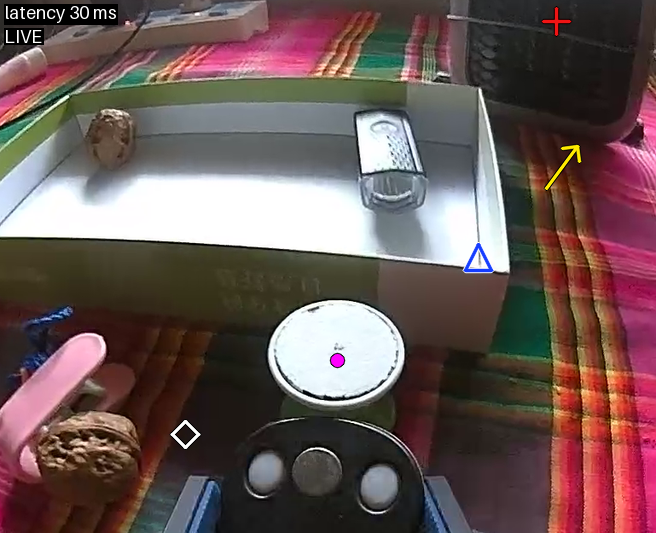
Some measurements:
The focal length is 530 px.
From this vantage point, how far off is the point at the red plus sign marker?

approx. 9.5 inches

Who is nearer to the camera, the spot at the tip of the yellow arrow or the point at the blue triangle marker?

the point at the blue triangle marker

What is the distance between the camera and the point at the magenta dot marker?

approx. 5.0 inches

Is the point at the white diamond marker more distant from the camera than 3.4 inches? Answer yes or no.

yes

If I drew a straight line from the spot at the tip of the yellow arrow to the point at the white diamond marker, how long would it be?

approx. 10.2 inches

